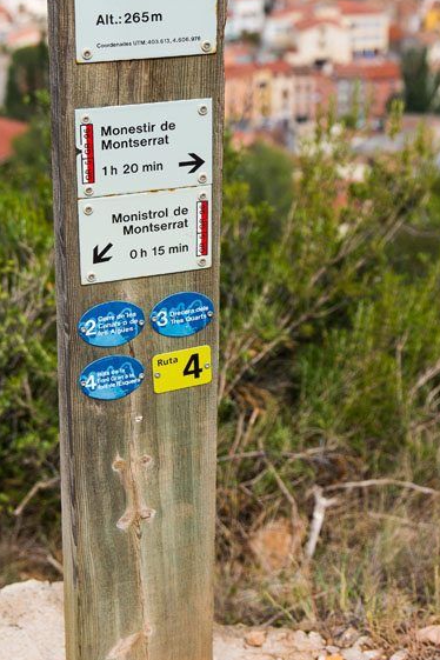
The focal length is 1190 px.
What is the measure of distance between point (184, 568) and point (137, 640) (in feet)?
0.48

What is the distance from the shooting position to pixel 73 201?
173cm

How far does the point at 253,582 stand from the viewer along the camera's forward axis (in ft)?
8.78

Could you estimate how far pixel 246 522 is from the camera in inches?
118

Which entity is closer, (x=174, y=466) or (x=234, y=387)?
(x=174, y=466)

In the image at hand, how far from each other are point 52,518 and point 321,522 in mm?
795

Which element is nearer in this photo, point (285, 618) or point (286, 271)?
point (285, 618)

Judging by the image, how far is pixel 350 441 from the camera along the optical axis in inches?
124

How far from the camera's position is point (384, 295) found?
3.18 m

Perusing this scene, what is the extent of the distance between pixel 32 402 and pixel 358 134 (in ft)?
4.39

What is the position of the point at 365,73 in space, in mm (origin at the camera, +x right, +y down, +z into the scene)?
(3869, -6836, 31434)

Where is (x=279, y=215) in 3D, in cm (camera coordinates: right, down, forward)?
(27, -53, 549)

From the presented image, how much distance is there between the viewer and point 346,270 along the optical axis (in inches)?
137

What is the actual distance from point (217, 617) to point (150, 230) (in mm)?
1084

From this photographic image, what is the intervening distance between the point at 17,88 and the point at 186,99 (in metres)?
23.8

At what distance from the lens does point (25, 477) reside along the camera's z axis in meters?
3.23

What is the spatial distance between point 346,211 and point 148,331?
1.76 meters

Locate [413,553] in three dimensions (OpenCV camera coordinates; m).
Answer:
(0.43, 0.49, 2.62)

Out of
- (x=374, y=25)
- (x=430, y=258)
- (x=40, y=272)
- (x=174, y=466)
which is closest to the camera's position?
(x=174, y=466)

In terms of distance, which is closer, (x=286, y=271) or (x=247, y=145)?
(x=286, y=271)

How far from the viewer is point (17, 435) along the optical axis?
3.16 metres

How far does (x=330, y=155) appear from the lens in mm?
3601

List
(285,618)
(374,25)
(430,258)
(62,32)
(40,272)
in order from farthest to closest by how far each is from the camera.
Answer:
(374,25), (430,258), (40,272), (285,618), (62,32)
